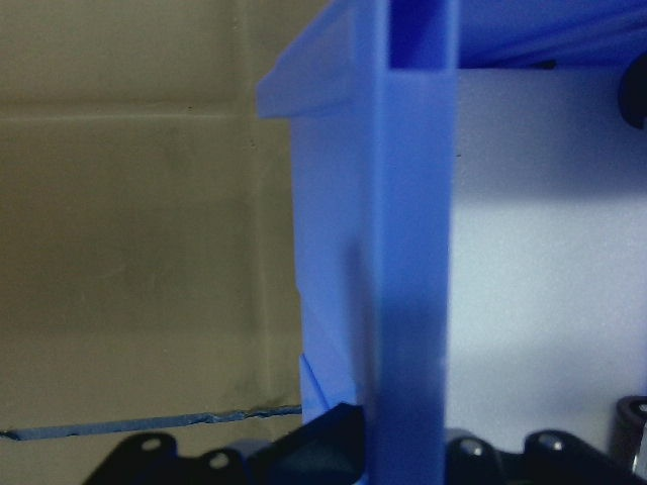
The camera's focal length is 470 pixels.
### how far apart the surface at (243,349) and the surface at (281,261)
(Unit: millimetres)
Estimated: 76 mm.

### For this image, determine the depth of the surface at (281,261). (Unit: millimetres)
I'd estimate 345 mm.

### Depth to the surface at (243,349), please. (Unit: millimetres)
Depth: 358 mm.

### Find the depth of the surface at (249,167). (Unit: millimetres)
The depth is 325 mm.

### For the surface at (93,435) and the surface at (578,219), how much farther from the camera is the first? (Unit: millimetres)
That's about 170 mm.

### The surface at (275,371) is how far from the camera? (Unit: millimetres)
Approximately 367 mm.

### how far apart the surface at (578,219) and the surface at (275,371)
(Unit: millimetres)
~253 mm

